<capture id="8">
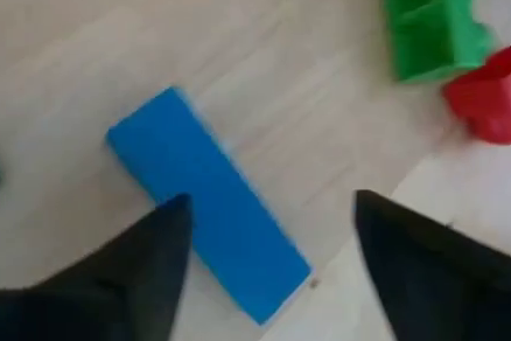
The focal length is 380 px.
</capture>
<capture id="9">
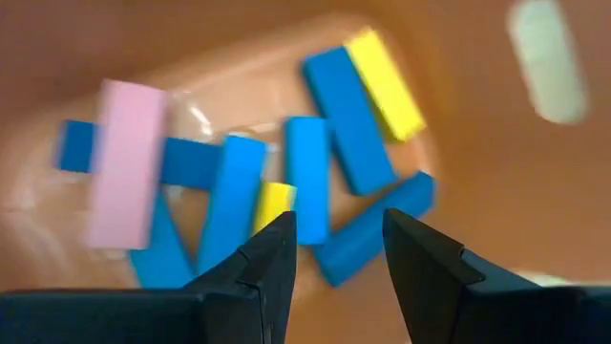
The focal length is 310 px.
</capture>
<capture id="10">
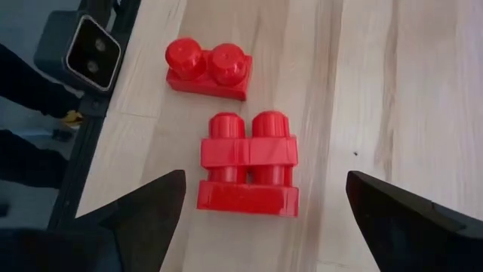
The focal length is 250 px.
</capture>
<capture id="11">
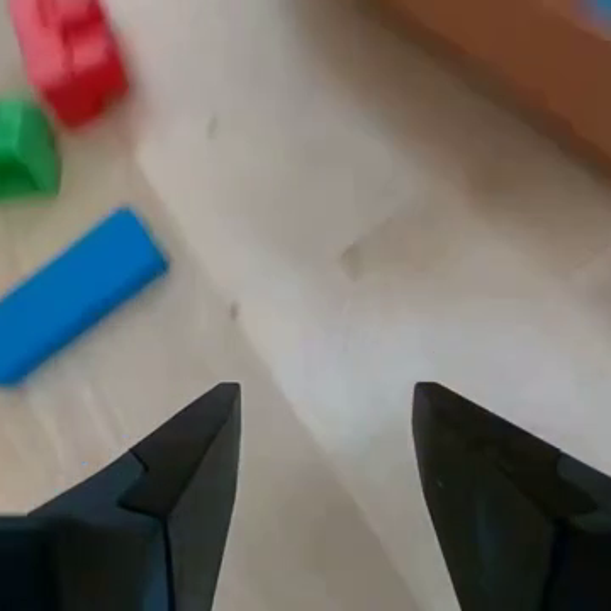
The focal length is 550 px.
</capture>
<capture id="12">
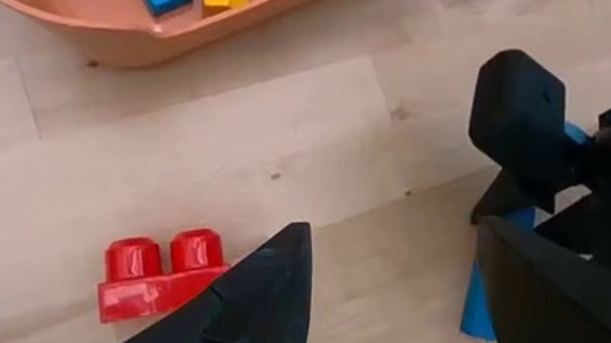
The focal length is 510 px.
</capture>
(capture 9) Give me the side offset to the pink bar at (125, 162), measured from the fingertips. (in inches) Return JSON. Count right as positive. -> {"right_in": -3.6}
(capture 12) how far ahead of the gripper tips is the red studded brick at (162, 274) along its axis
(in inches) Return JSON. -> {"estimate_in": 4.5}
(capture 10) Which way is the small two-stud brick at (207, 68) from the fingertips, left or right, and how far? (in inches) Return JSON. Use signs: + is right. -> {"right_in": -1.5}
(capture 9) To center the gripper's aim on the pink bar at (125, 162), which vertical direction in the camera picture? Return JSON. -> {"estimate": "up"}
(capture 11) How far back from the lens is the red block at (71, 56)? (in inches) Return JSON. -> {"estimate_in": 9.3}
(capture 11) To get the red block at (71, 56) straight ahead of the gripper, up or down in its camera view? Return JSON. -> {"estimate": "up"}
